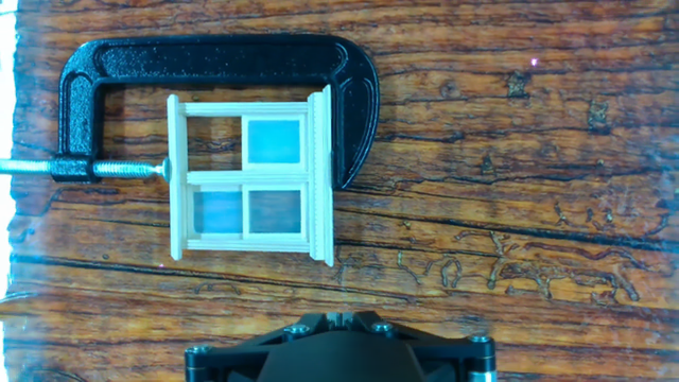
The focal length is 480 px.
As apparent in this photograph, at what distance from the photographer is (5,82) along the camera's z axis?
46.7 cm

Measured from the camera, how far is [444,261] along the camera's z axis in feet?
1.448

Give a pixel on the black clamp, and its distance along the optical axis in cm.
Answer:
[212, 73], 43.9 cm

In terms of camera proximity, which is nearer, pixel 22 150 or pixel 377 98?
pixel 377 98

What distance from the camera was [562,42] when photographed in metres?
0.434

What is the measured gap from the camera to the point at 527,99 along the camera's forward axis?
437 millimetres

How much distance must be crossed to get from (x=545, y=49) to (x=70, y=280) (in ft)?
1.626

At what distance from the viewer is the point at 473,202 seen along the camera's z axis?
440 mm

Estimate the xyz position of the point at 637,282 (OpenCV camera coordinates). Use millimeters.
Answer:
(263, 76, 432)

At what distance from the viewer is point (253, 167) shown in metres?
0.444

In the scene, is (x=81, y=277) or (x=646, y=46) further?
(x=81, y=277)

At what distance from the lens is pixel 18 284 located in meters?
0.467

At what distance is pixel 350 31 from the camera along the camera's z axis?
17.57 inches

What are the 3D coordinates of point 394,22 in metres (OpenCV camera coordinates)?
(0.047, -0.161, 0.444)

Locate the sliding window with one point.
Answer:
(251, 176)

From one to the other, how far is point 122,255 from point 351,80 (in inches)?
10.75

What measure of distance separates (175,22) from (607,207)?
434 mm
